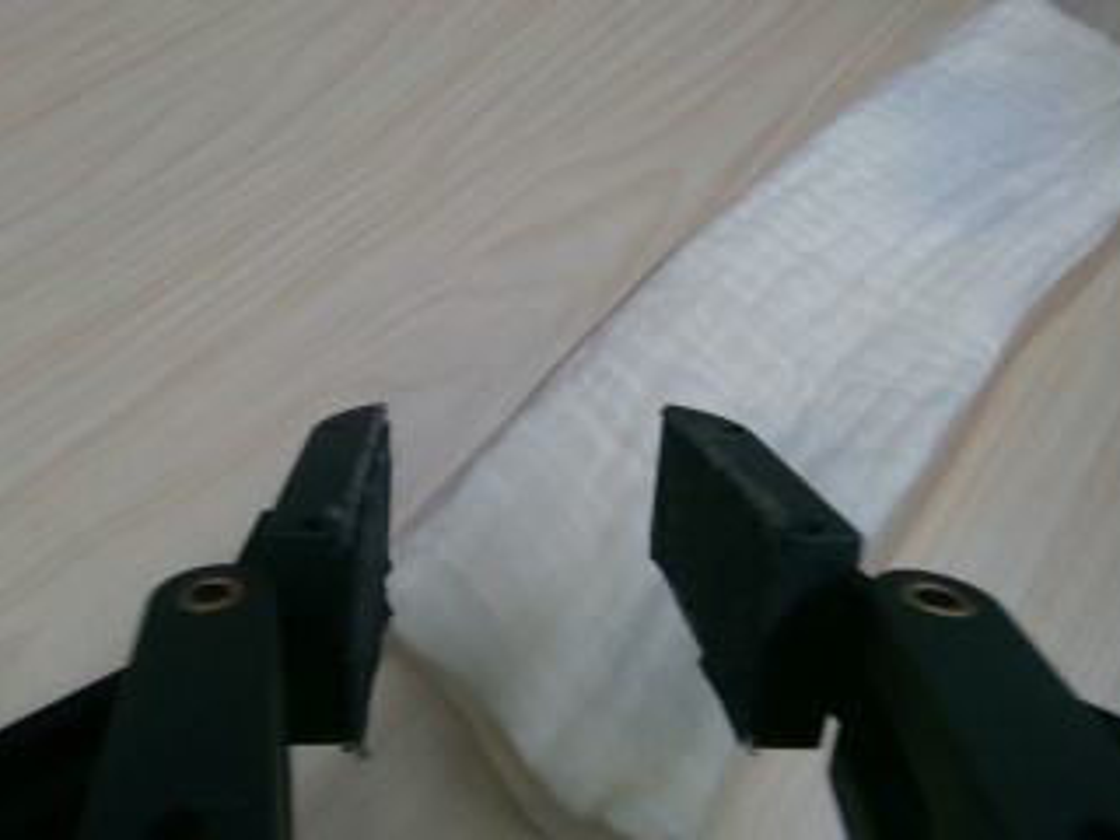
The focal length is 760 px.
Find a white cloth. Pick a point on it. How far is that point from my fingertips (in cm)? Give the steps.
Where the fingertips would meet: at (523, 470), depth: about 11.4 cm
White cloth: at (820, 323), depth: about 20.2 cm
Forward = object depth - fingertip depth = 20.2 - 11.4 = 8.8 cm
Right of the fingertips: about 8.7 cm
Down from the fingertips: about -3.3 cm
Distance = sqrt(forward^2 + right^2 + down^2) = sqrt(8.8^2 + 8.7^2 + (-3.3)^2) = 12.8 cm
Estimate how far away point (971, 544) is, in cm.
17.0
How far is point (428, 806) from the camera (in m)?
0.143
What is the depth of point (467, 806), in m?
0.143
